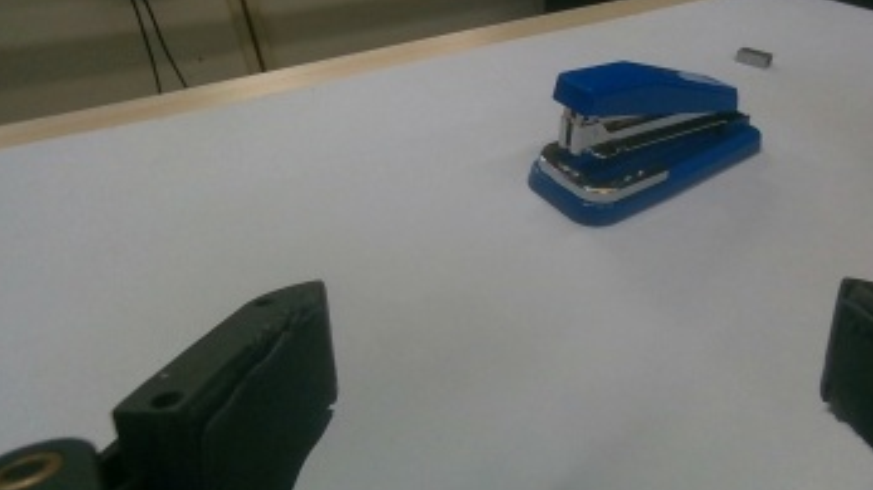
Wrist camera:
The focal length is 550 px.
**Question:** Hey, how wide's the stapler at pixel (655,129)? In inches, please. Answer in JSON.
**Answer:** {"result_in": 2.7}

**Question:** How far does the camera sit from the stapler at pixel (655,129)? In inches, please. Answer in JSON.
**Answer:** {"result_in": 10.7}

